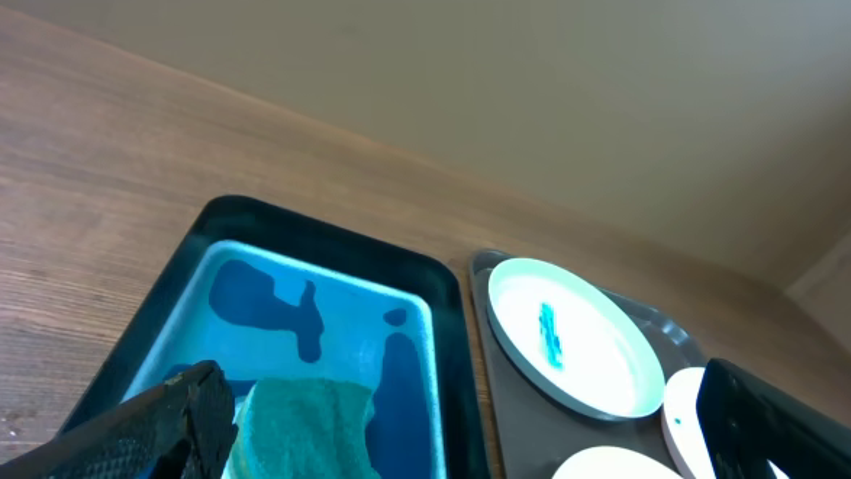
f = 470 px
<question>Mirror this picture across its horizontal midline: is the white plate seen at (x=603, y=375) now left or right of centre?</question>
<answer>Right.</answer>
<question>Measuring x from the photo's centre, increasing to the left, is the white plate seen at (x=603, y=375)'s horizontal error negative or positive?</question>
<answer>Negative.</answer>
